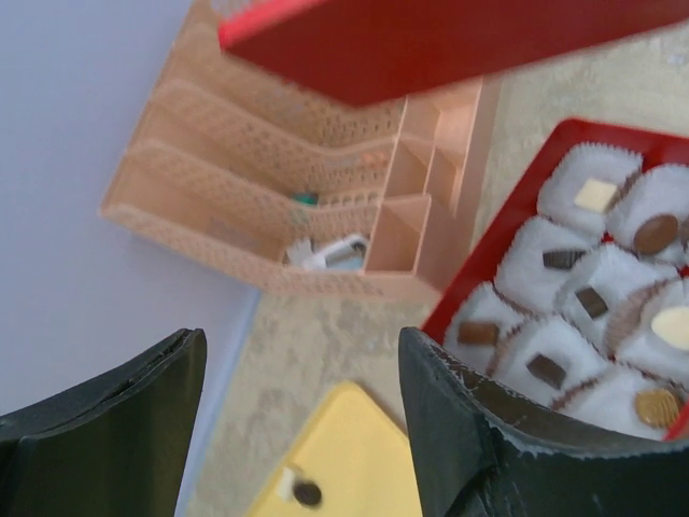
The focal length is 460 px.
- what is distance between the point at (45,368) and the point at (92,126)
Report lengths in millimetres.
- 302 mm
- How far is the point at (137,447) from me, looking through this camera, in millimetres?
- 92 mm
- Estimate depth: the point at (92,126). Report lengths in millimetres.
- 560 mm
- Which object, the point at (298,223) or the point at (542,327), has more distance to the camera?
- the point at (298,223)
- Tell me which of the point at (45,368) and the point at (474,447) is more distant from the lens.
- the point at (45,368)
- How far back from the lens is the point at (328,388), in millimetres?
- 558 mm
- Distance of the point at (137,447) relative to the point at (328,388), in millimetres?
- 481 mm
